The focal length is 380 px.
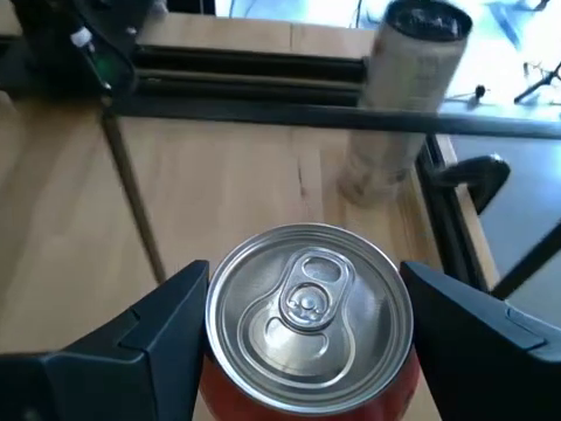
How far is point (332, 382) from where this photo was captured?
8.1 centimetres

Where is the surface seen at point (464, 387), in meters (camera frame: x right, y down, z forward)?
(0.035, 0.034, 0.071)

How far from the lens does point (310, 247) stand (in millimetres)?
103

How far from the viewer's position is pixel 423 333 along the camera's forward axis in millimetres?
86

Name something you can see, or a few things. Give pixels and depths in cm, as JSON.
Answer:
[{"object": "red can", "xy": [309, 306], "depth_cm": 9.1}]

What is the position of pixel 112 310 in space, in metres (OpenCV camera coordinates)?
(-0.119, 0.071, 0.266)

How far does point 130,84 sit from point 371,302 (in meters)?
0.377

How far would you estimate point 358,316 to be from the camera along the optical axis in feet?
0.299

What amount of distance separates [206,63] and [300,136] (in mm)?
143

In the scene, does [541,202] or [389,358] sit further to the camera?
[541,202]

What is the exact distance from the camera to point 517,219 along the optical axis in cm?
145.8

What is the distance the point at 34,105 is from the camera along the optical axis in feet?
1.263

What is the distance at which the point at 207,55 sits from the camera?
1.396 ft

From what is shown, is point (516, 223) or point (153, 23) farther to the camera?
point (516, 223)

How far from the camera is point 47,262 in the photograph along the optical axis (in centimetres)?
28.4

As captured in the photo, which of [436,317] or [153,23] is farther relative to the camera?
[153,23]

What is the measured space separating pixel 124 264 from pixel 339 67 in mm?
314

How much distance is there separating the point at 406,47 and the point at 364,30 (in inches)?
13.00
